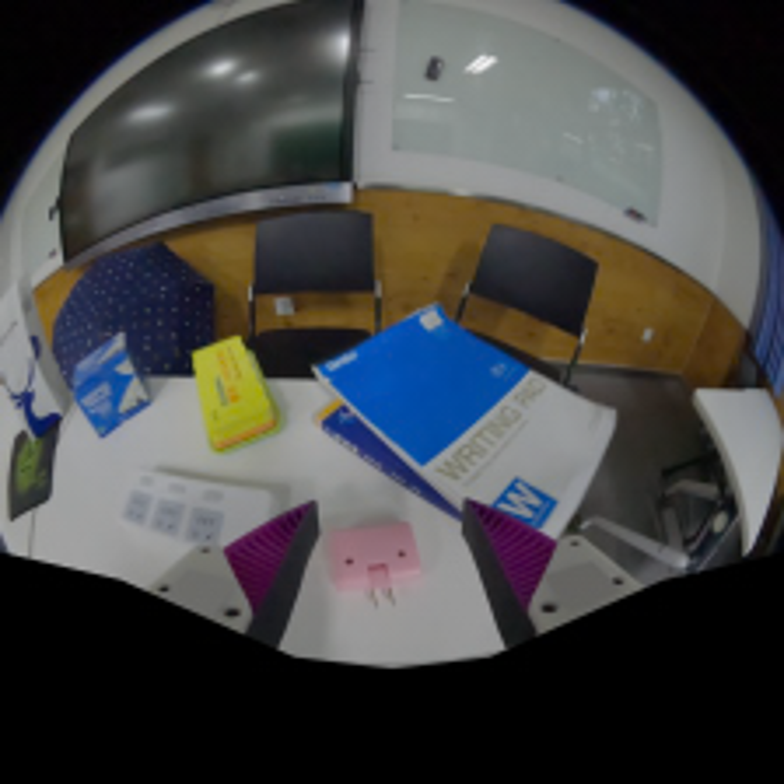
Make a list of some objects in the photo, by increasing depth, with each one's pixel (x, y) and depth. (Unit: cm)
- white power strip: [194, 512]; 20.8 cm
- pink plug adapter: [379, 558]; 20.9 cm
- yellow box: [236, 404]; 29.2 cm
- dark blue book: [337, 421]; 31.5 cm
- blue and white book: [463, 414]; 32.0 cm
- black chair: [299, 253]; 94.0 cm
- black chair: [540, 278]; 94.2 cm

